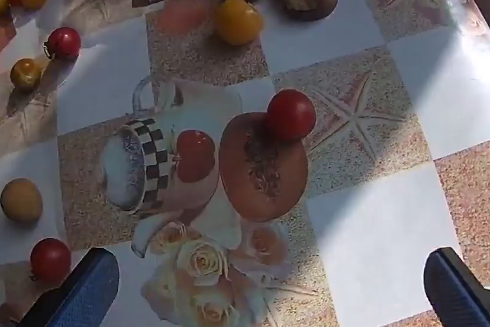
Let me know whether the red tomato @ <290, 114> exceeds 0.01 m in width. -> yes
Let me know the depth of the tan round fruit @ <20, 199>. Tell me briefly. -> Around 0.155 m.
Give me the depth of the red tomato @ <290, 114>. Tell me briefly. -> Looks like 0.160 m.
